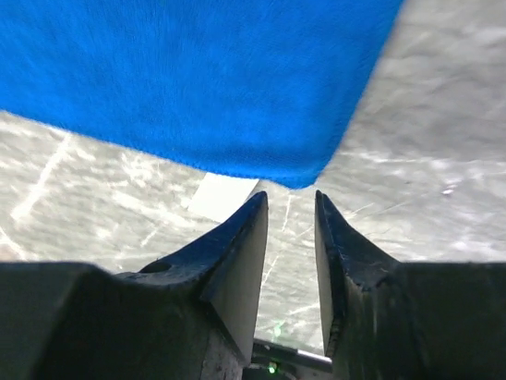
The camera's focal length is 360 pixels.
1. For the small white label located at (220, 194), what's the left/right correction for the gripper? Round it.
Left 4 cm
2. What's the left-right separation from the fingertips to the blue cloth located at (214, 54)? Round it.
Left 3 cm
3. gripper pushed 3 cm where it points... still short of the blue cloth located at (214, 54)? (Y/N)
Y
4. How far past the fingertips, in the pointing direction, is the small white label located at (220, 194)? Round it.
Roughly 4 cm
